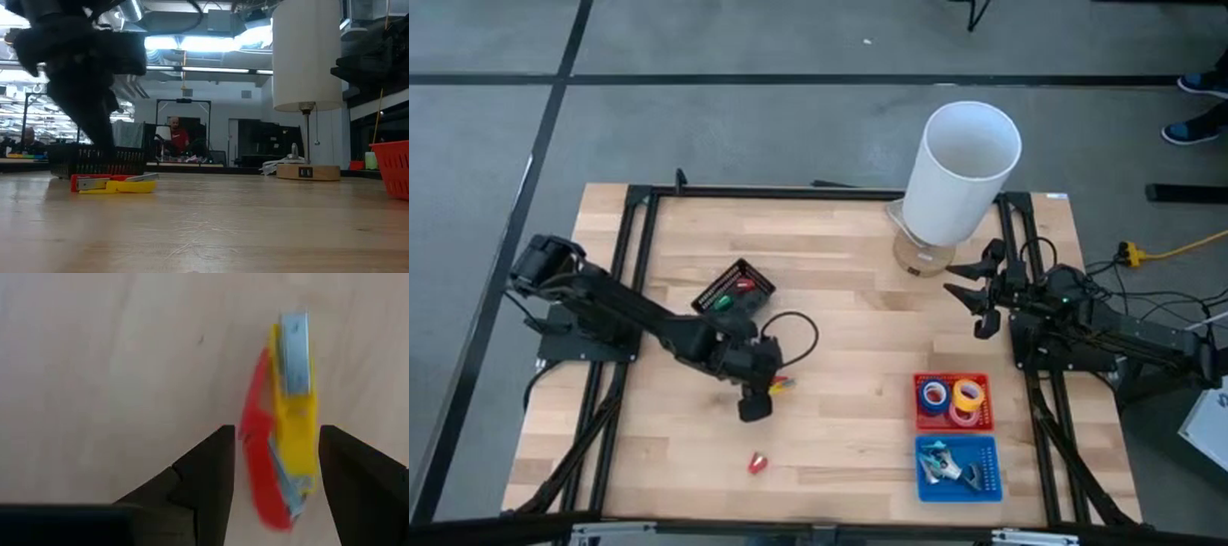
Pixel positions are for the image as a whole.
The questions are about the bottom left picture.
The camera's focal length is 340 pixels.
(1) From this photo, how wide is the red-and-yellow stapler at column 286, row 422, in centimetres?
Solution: about 3.2 centimetres
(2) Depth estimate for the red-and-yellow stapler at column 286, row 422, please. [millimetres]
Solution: about 139 millimetres
